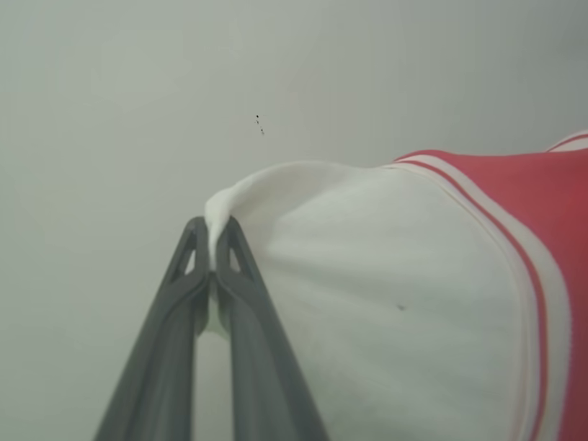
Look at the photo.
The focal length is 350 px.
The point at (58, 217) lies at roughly 538 mm from the camera.
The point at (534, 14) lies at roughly 715 mm from the camera.
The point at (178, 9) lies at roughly 565 mm from the camera.
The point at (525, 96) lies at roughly 723 mm from the camera.
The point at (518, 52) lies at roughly 715 mm from the camera.
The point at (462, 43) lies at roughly 690 mm from the camera.
